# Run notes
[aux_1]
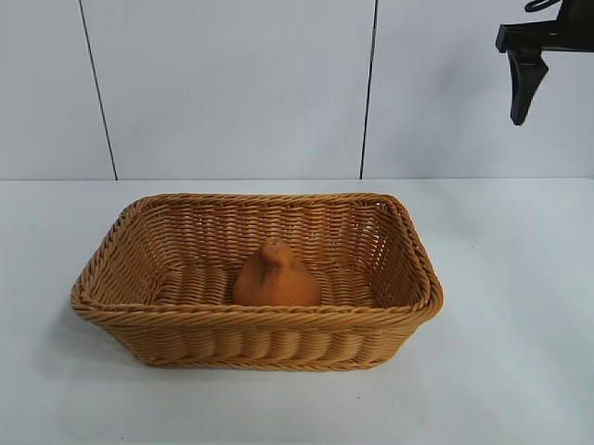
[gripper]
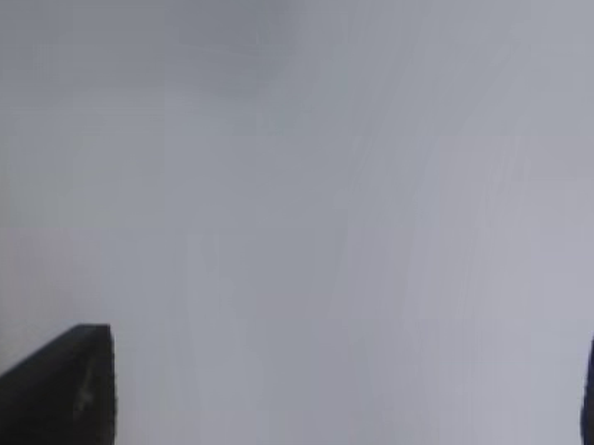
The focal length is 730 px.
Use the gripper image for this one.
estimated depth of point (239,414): 0.319m.
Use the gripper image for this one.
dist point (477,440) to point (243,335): 0.109m.
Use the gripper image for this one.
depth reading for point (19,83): 0.305m.
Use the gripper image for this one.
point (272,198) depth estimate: 0.305m.
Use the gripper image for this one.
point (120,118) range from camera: 0.305m.
